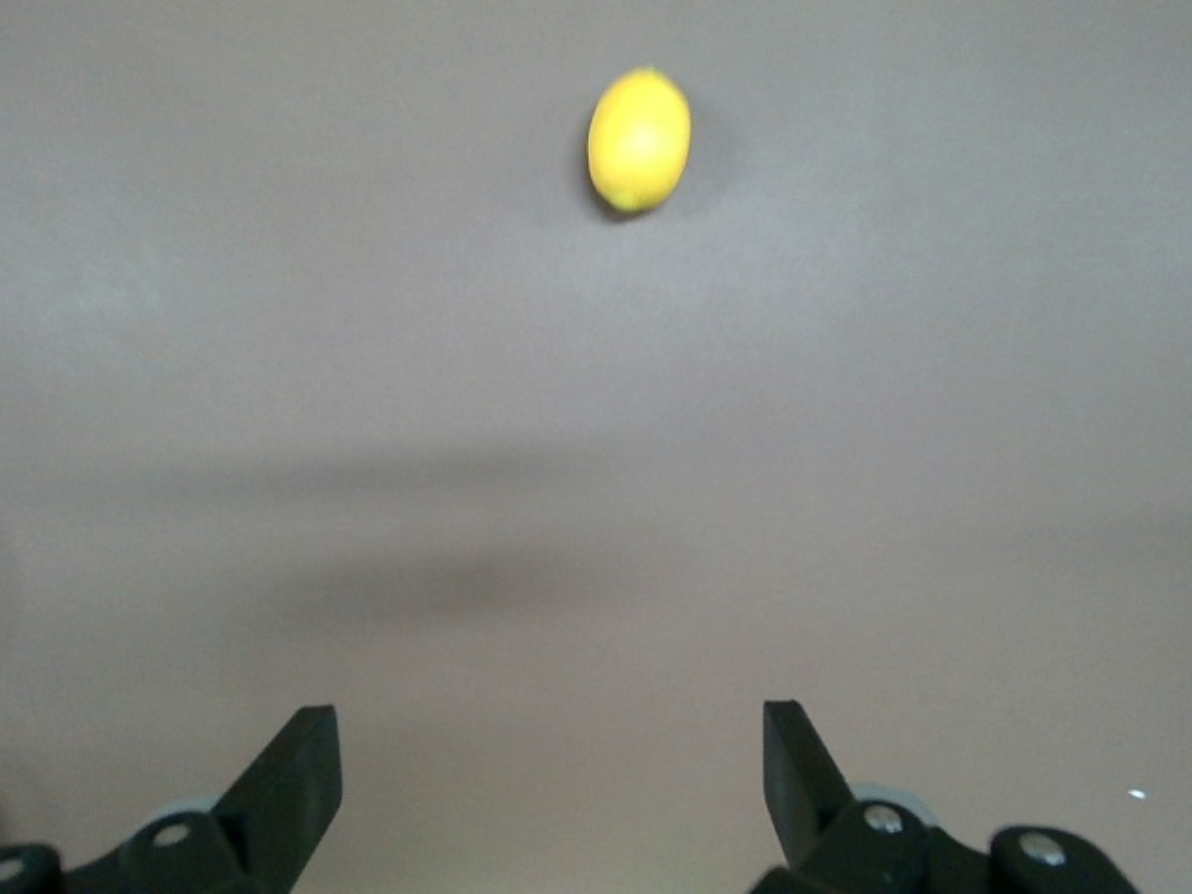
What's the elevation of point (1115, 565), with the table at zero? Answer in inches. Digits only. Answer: 0.0
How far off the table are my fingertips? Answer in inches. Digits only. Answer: 13.2
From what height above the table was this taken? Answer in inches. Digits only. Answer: 19.2
